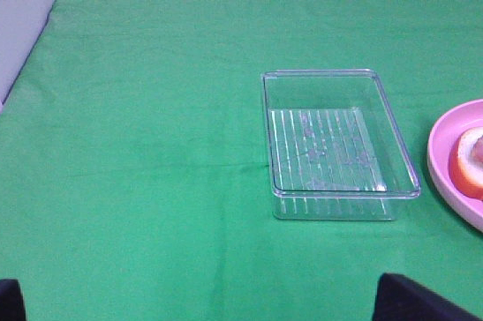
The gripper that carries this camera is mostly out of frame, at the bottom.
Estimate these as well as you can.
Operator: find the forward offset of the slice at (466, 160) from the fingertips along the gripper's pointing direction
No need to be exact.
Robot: Approx. 0.33 metres.
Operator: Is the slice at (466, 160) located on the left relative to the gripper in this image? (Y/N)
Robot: N
